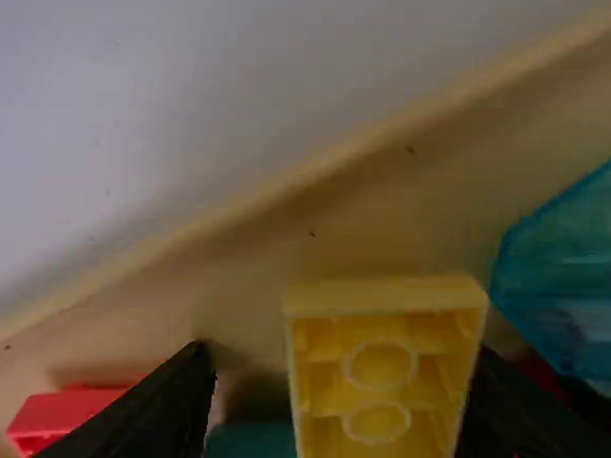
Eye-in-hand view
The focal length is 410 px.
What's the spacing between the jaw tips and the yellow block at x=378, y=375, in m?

0.024

